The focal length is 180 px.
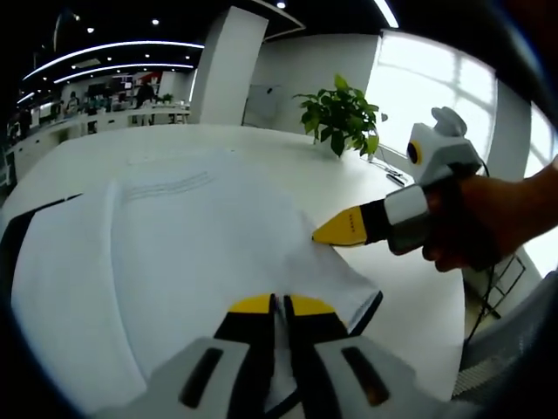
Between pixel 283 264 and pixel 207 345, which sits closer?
pixel 207 345

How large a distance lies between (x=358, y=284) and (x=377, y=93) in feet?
8.466

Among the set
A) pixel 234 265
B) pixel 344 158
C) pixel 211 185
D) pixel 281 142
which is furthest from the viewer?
pixel 344 158

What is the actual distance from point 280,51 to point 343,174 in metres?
3.652

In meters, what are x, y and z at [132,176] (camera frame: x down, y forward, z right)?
(-0.053, 0.223, -0.241)

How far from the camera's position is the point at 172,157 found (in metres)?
0.335

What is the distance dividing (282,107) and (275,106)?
0.127 metres

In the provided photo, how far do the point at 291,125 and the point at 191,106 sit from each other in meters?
1.684

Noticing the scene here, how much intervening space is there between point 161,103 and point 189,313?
5.570m

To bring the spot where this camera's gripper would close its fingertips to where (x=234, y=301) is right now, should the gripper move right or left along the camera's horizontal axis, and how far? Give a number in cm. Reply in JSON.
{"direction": "left", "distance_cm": 3.3}

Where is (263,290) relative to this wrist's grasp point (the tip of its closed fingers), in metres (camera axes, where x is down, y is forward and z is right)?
(-0.003, 0.002, -0.015)

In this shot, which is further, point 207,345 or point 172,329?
point 172,329

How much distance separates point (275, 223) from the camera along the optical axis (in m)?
0.205

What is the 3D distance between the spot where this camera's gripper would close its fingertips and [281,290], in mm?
7

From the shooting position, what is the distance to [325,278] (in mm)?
145

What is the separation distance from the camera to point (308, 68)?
7.701ft

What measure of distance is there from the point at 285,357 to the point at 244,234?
0.120 meters

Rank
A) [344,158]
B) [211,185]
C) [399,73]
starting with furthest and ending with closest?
[399,73]
[344,158]
[211,185]

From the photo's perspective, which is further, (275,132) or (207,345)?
(275,132)

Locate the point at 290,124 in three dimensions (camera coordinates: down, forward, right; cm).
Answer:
(-139.1, 278.1, 15.8)

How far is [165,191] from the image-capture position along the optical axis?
0.203 meters

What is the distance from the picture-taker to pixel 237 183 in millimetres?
275

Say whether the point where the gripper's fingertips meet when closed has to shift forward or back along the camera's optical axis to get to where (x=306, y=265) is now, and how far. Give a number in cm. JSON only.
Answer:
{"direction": "forward", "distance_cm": 4.0}

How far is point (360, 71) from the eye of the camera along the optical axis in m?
1.839

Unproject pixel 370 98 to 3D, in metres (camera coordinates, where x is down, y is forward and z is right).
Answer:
(-1.464, 1.883, 1.184)

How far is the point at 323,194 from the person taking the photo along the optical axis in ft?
1.127

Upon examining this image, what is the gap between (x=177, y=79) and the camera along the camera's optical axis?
4.568 m
